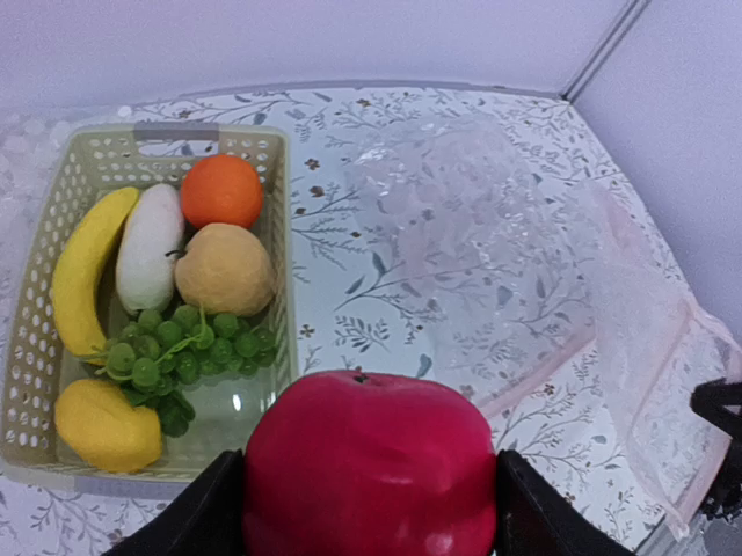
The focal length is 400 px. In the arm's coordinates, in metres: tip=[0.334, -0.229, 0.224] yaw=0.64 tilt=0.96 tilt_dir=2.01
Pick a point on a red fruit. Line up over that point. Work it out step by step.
Red fruit: pixel (366, 463)
Spot straight below the gripper: (368, 472)
Gap right in the picture ≈ -0.007 m
Gap up in the picture ≈ 0.003 m
Picture right, in the arm's axes = (cos(yaw), sin(yaw)) = (cos(0.64), sin(0.64)) = (0.802, 0.597)
Picture up, in the arm's axes = (-sin(yaw), cos(yaw)) = (-0.597, 0.802)
Move = gap right · picture right + gap up · picture up = -0.007 · (0.802, 0.597) + 0.003 · (-0.597, 0.802) = (-0.007, -0.002) m
Goal = tip + move = (0.334, -0.229) + (-0.007, -0.002) = (0.327, -0.231) m
Length of the move = √((-0.007)² + (-0.002)²) = 0.007 m
Lined up before moving (within 0.02 m)? 0.007 < 0.02, so yes
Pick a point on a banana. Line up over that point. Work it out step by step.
Banana: pixel (94, 240)
Spot straight below the gripper: (368, 472)
Gap right in the picture ≈ -0.174 m
Gap up in the picture ≈ 0.142 m
Picture right, in the arm's axes = (cos(yaw), sin(yaw)) = (cos(0.64), sin(0.64)) = (0.802, 0.597)
Picture up, in the arm's axes = (-sin(yaw), cos(yaw)) = (-0.597, 0.802)
Move = gap right · picture right + gap up · picture up = -0.174 · (0.802, 0.597) + 0.142 · (-0.597, 0.802) = (-0.224, 0.010) m
Goal = tip + move = (0.334, -0.229) + (-0.224, 0.010) = (0.110, -0.219) m
Length of the move = √((-0.224)² + 0.010²) = 0.224 m
Lined up before moving (within 0.02 m)? 0.224 ≥ 0.02, so no
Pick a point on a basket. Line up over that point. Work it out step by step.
Basket: pixel (107, 159)
Spot straight below the gripper: (368, 472)
Gap right in the picture ≈ -0.206 m
Gap up in the picture ≈ 0.241 m
Picture right, in the arm's axes = (cos(yaw), sin(yaw)) = (cos(0.64), sin(0.64)) = (0.802, 0.597)
Picture up, in the arm's axes = (-sin(yaw), cos(yaw)) = (-0.597, 0.802)
Move = gap right · picture right + gap up · picture up = -0.206 · (0.802, 0.597) + 0.241 · (-0.597, 0.802) = (-0.309, 0.070) m
Goal = tip + move = (0.334, -0.229) + (-0.309, 0.070) = (0.025, -0.159) m
Length of the move = √((-0.309)² + 0.070²) = 0.317 m
Lined up before moving (within 0.02 m)? 0.317 ≥ 0.02, so no
